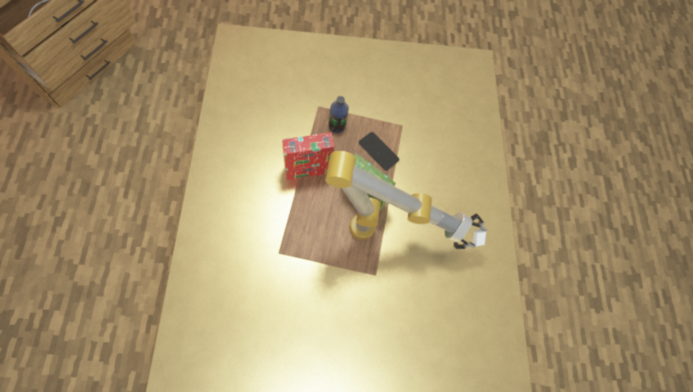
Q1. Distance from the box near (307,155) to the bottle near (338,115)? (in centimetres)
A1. 22 cm.

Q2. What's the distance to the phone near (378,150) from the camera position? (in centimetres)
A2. 162 cm.

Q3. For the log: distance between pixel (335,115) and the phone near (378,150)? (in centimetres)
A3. 22 cm.

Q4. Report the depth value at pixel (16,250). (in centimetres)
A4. 206 cm.

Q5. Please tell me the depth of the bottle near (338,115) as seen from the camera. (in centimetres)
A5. 153 cm.

